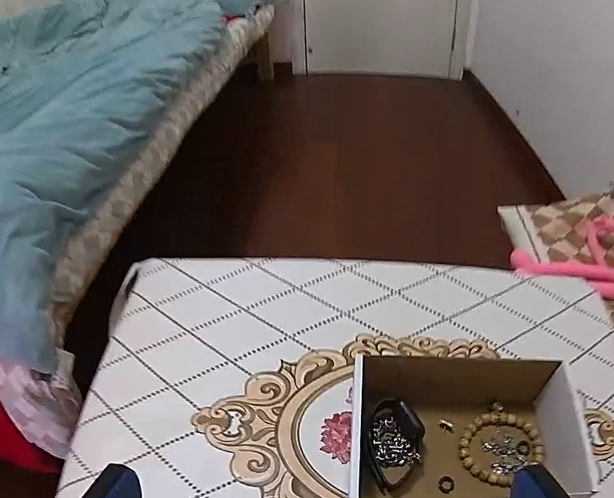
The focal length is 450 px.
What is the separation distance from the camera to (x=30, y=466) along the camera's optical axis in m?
0.56

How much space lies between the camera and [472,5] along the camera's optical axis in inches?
80.68

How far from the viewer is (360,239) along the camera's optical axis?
1.27 m

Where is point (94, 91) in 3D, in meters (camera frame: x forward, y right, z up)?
(0.725, -0.381, 0.303)

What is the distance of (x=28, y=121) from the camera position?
0.62m

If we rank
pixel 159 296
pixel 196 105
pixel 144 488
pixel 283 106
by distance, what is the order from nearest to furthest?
1. pixel 144 488
2. pixel 159 296
3. pixel 196 105
4. pixel 283 106

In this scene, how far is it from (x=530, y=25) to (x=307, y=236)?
123.0 centimetres

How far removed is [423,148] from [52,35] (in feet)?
5.23

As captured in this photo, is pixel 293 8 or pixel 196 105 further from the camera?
pixel 293 8

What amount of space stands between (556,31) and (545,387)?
142.7cm

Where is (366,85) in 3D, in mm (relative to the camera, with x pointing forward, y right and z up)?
(2244, 298, 869)

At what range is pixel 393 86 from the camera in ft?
7.33

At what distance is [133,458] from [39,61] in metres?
1.52

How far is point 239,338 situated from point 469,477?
0.26 m

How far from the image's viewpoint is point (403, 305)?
47.0cm

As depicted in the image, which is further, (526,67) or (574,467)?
(526,67)

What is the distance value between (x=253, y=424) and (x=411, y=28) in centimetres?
235.2

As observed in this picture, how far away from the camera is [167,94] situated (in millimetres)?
881

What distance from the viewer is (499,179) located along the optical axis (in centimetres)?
153.0

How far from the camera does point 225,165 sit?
161.9 cm

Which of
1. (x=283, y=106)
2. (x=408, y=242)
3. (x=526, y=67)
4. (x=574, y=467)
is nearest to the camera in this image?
(x=574, y=467)

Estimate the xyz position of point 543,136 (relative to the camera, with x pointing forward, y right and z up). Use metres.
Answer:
(1.455, 0.847, 0.447)

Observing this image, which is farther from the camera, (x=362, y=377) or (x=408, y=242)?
(x=408, y=242)
